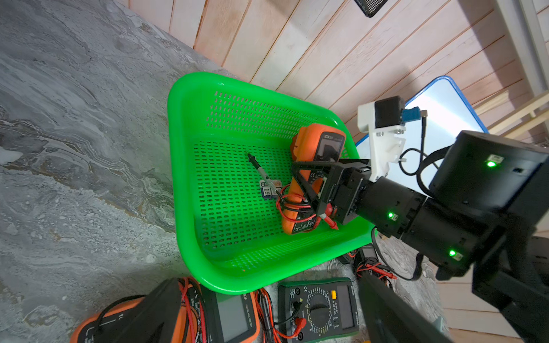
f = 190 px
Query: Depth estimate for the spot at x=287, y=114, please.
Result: It's roughly 353 mm from the lens.
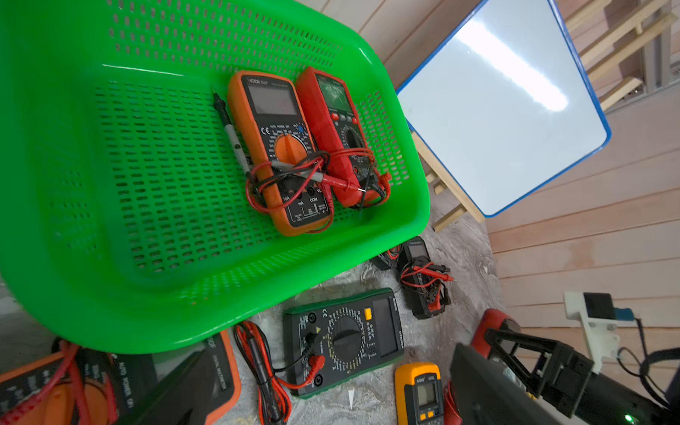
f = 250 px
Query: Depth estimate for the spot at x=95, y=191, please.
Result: It's roughly 194 mm from the lens.
